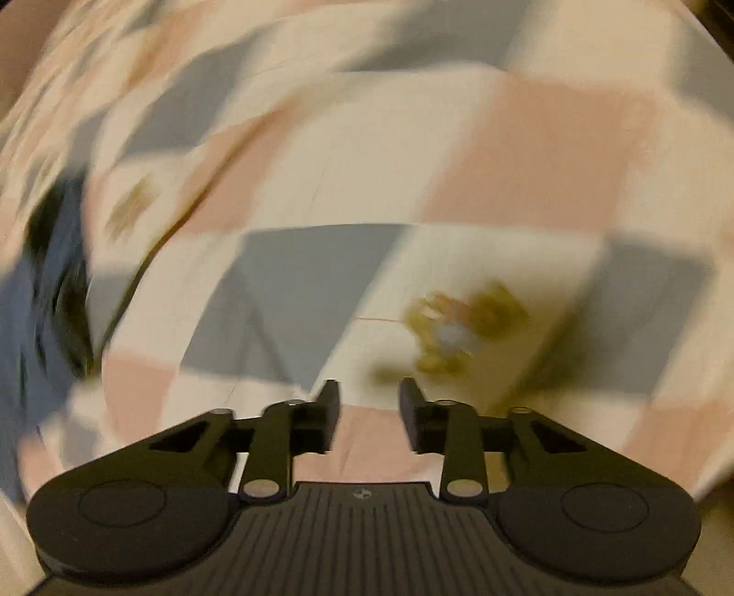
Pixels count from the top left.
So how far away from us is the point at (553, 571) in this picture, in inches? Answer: That's 1.3 inches.
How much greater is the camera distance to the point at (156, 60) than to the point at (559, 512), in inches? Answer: Something like 9.7 inches.
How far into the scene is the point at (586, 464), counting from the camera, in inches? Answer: Around 2.3 inches.
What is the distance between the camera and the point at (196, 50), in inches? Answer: I'd estimate 10.9 inches.
